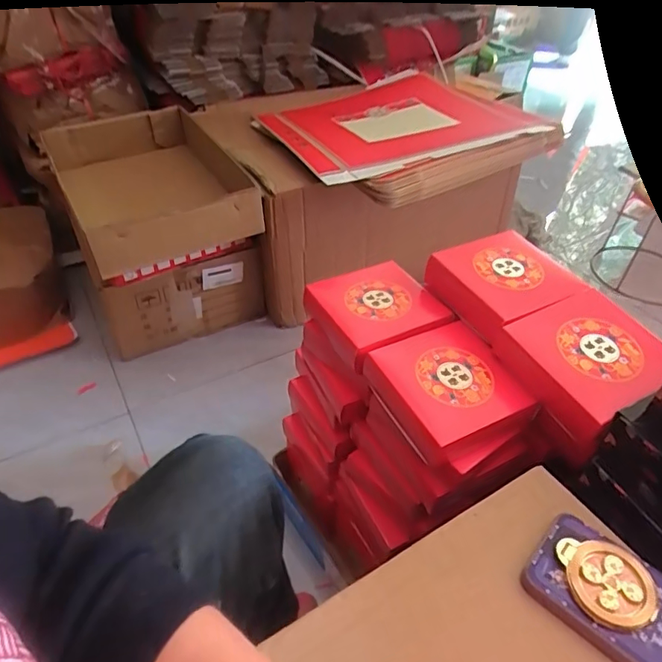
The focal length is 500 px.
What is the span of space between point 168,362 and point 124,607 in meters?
0.936

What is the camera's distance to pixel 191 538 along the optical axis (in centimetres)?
38.4

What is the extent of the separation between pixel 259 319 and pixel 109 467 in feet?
1.555

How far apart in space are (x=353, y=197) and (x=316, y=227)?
4.59 inches

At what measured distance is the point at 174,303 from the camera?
3.489 feet

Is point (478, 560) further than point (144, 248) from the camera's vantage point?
No

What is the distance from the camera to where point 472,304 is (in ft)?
1.795

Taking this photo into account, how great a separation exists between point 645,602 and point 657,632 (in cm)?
1.7

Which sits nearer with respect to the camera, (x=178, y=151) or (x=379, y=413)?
(x=379, y=413)

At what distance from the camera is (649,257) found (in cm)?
146.4

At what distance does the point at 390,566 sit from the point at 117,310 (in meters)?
0.835

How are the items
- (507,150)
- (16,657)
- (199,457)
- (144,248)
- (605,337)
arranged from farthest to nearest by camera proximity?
(507,150), (144,248), (605,337), (199,457), (16,657)

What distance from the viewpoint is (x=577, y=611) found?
0.339m

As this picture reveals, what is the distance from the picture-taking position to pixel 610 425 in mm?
431

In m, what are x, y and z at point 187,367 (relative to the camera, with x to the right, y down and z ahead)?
(-0.322, 0.083, 1.118)

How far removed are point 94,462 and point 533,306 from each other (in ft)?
2.608

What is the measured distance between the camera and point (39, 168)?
1271 millimetres

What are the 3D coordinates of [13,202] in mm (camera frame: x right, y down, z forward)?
(-878, -355, 1374)

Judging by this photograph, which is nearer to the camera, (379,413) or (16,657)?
(16,657)

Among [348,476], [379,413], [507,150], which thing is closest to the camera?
[379,413]

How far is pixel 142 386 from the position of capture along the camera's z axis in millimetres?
1075

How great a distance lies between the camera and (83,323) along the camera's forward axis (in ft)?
3.897

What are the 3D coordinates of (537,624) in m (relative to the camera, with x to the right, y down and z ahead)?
(0.142, 0.201, 0.342)
